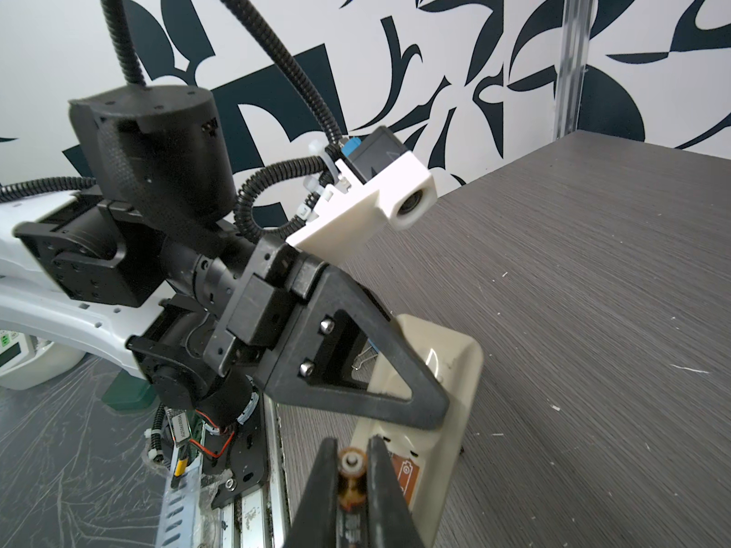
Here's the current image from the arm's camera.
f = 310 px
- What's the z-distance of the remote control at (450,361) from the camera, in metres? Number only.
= 0.143
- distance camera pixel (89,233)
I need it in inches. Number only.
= 7.6
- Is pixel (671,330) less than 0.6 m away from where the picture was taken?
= yes
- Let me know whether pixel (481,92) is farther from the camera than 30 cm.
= yes
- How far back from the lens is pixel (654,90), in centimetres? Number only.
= 55.0
